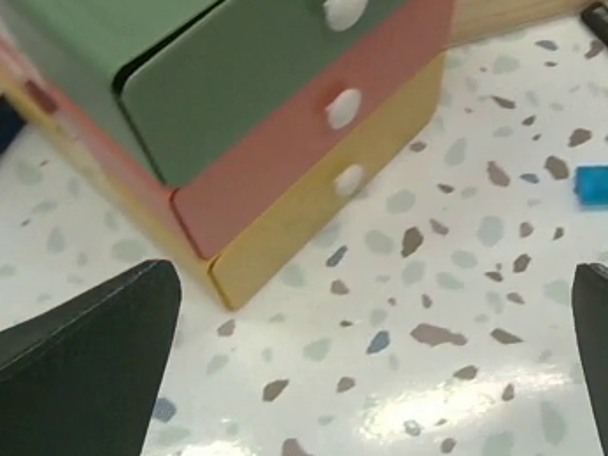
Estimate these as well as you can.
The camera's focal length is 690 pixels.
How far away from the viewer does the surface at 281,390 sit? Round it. 38 cm
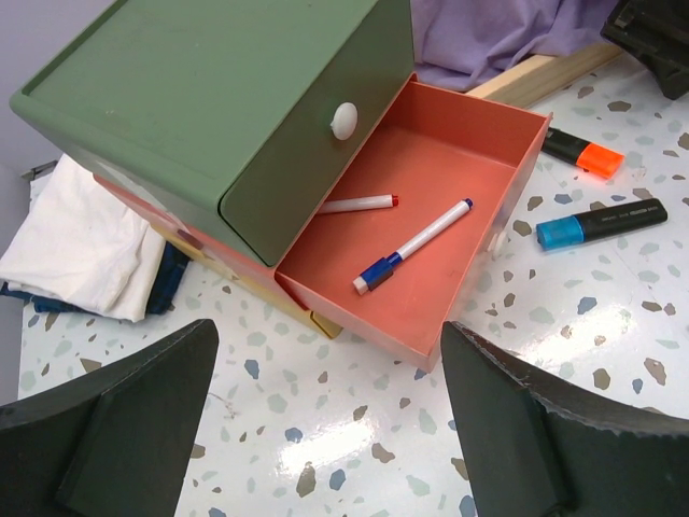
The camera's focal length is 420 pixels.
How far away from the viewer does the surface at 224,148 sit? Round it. 21 cm
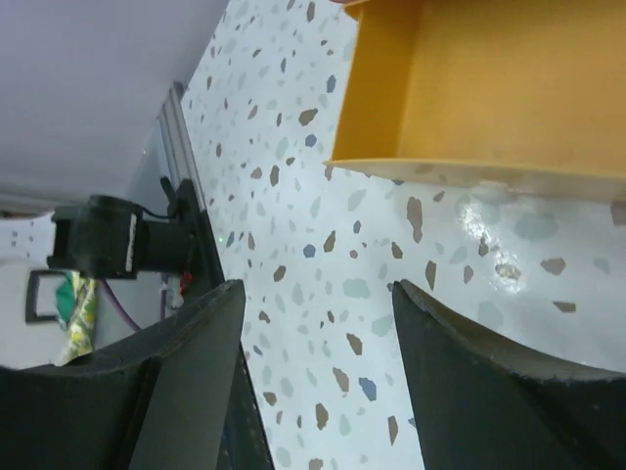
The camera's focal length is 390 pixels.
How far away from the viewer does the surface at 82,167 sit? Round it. 69 cm
